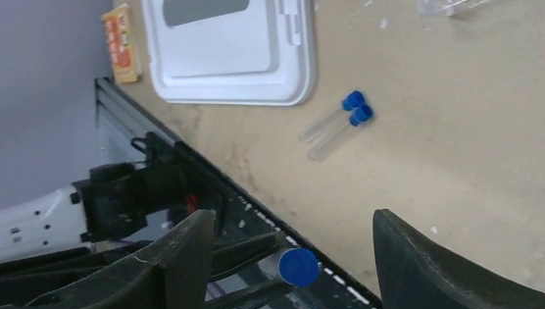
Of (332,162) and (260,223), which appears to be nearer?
(332,162)

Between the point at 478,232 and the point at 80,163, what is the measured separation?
731 mm

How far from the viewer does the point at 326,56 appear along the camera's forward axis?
0.37 meters

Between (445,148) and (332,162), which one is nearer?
(445,148)

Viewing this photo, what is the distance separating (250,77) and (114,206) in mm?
224

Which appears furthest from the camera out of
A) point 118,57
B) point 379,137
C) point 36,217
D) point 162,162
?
point 118,57

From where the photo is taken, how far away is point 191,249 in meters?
0.11

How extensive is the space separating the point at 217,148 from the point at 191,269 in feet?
1.41

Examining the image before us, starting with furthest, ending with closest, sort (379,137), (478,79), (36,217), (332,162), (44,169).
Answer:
(44,169)
(36,217)
(332,162)
(379,137)
(478,79)

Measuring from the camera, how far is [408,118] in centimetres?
32.5

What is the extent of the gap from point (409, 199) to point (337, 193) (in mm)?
77

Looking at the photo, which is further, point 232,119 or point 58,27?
point 58,27

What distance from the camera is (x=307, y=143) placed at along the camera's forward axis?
414mm

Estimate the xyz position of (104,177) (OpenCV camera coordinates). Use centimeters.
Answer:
(-19.9, 2.7, 51.6)

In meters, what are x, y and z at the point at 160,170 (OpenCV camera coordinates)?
(-0.149, 0.021, 0.578)

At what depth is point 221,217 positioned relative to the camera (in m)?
0.55

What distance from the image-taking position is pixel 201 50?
487 mm

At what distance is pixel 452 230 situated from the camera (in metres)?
0.32

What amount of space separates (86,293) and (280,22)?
1.115 feet

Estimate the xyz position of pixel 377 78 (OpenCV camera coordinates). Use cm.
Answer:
(8.4, -6.0, 33.8)

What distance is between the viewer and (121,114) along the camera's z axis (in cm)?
72.2

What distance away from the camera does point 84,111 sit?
78.3 cm

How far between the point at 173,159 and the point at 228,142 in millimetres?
128
